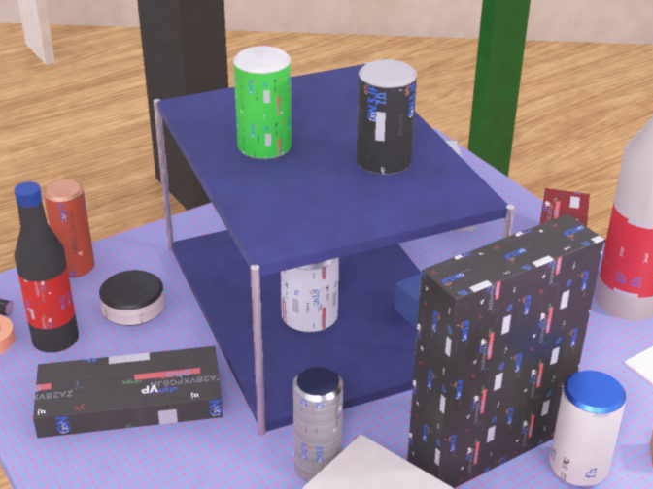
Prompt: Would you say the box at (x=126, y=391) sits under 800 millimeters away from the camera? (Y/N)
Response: N

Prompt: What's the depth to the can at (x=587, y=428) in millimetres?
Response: 1107 millimeters

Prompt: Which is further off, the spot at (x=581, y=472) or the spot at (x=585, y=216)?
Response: the spot at (x=585, y=216)

